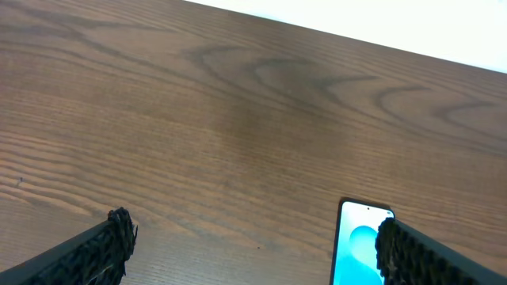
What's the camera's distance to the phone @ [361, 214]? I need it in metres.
0.340 meters
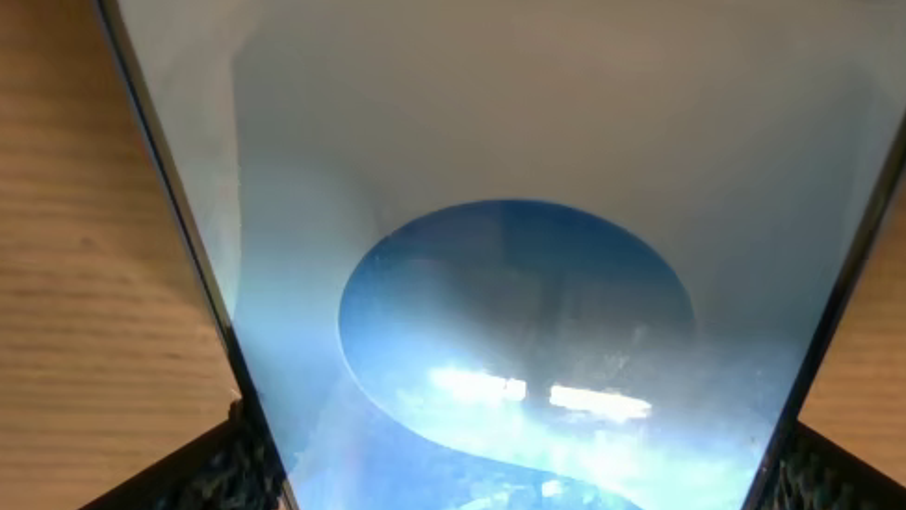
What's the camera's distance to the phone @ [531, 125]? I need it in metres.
0.069 meters
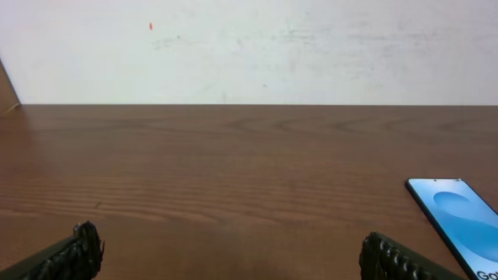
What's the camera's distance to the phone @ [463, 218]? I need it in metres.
0.309 meters
